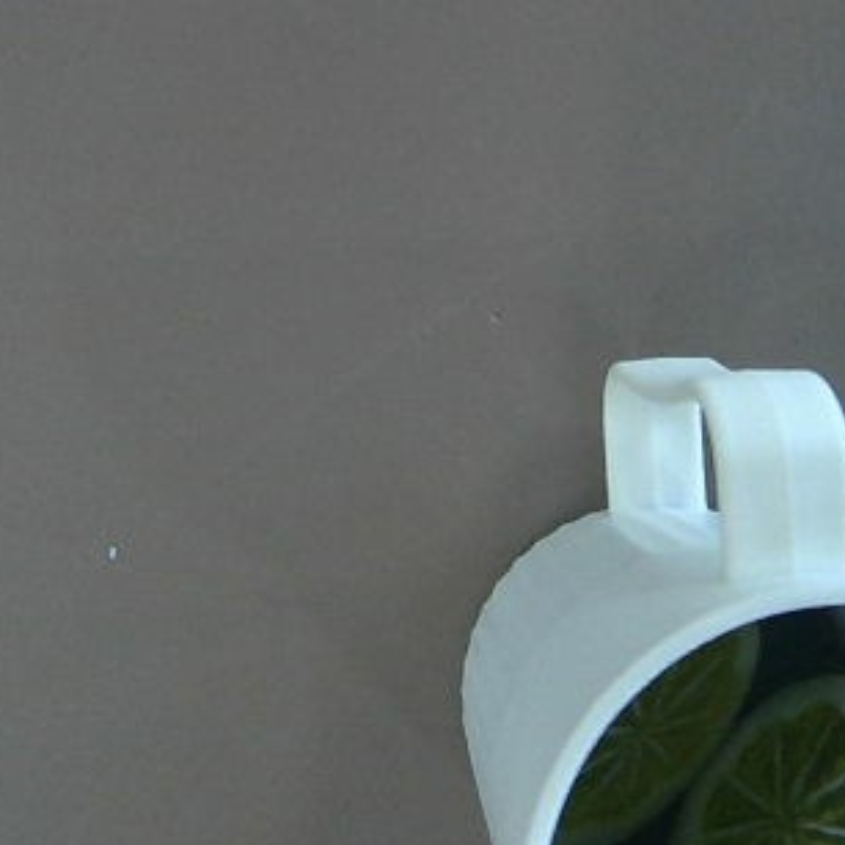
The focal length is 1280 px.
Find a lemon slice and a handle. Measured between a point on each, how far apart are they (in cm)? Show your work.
Lemon slice: at (810, 824), depth ≈ 21.6 cm
Handle: at (780, 433), depth ≈ 17.6 cm
Difference across the image ≈ 7.3 cm
Depth difference = 21.6 − 17.6 = 4.0 cm
Total distance = √(difference across the image² + depth difference²) = √(7.3² + 4.0²) = 8.3 cm
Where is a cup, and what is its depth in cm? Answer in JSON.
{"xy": [637, 582], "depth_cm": 19.5}
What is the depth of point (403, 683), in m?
0.26
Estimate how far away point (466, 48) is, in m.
0.26
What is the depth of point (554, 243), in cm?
26.0
